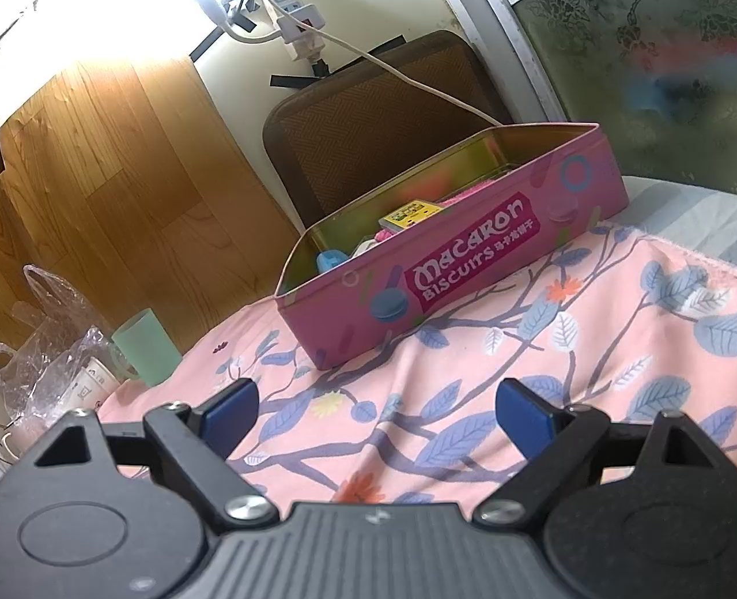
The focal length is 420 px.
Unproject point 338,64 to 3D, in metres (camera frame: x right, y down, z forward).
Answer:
(-0.047, -0.358, 0.589)

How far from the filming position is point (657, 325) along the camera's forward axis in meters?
0.18

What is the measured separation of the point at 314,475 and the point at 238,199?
1.599 feet

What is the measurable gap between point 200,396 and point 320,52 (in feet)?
1.69

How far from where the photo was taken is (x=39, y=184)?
0.56m

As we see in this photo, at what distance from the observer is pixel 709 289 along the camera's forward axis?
178 millimetres

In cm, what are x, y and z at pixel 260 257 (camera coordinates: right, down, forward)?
(-16.9, -6.4, 65.7)

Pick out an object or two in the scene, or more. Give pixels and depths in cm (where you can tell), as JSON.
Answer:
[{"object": "paper cup", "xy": [93, 384], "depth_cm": 59.3}, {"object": "yellow pack", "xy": [414, 213]}]

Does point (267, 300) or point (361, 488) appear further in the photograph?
point (267, 300)

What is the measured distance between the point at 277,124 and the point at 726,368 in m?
0.61

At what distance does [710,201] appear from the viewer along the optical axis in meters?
0.23

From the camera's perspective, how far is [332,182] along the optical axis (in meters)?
0.62

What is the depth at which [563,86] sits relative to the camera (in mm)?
535

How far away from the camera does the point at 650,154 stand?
446 mm

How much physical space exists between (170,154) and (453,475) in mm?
598

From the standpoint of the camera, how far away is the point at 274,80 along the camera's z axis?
0.58 m

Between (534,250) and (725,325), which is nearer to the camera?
(725,325)

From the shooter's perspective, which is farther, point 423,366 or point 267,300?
point 267,300
